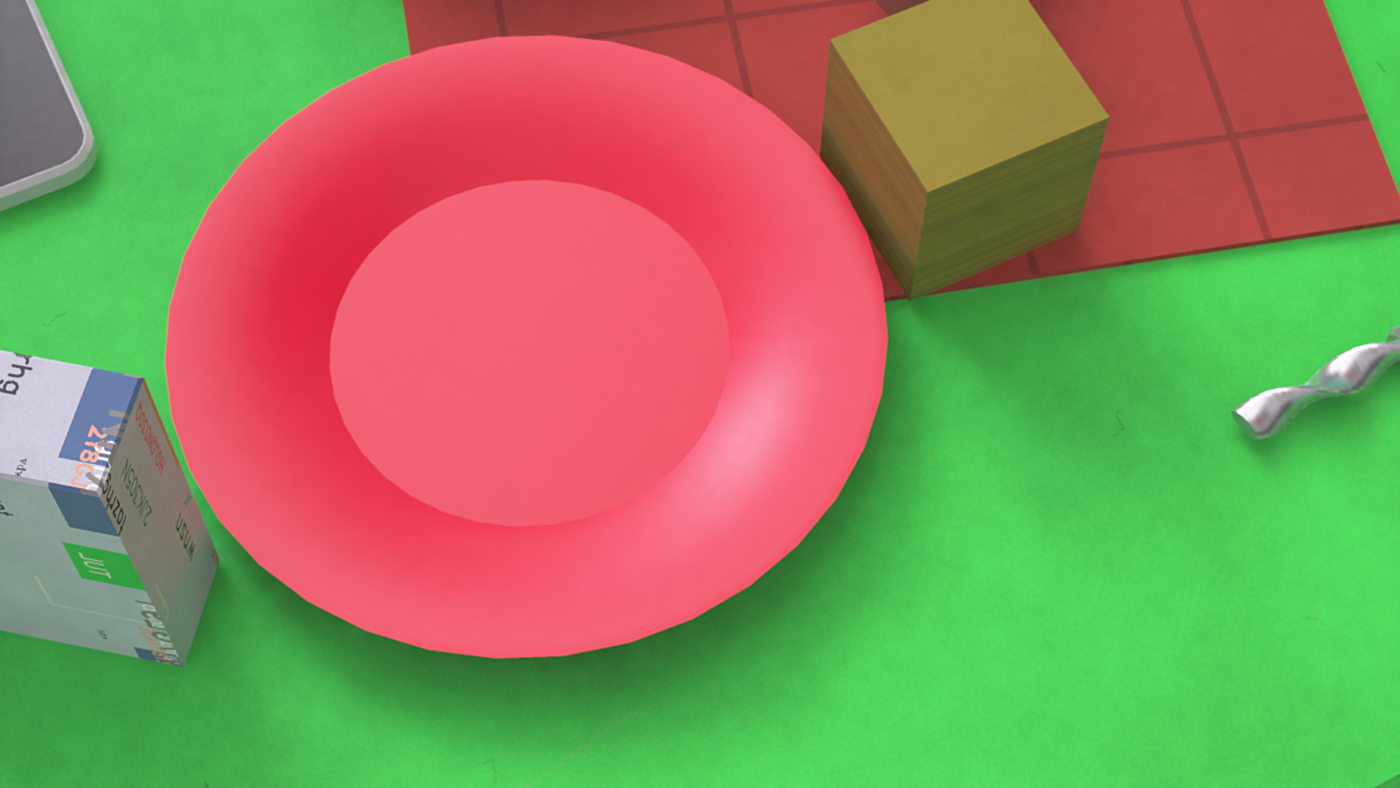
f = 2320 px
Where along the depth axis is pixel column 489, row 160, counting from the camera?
0.575 meters.

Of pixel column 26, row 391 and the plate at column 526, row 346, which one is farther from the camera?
The plate at column 526, row 346.

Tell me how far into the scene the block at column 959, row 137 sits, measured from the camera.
0.530 meters.

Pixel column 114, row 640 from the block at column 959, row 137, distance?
0.221 meters.

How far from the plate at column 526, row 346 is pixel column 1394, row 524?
0.207 meters.

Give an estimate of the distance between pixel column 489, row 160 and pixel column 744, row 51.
0.075 meters.

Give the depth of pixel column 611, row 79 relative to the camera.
0.580 meters.

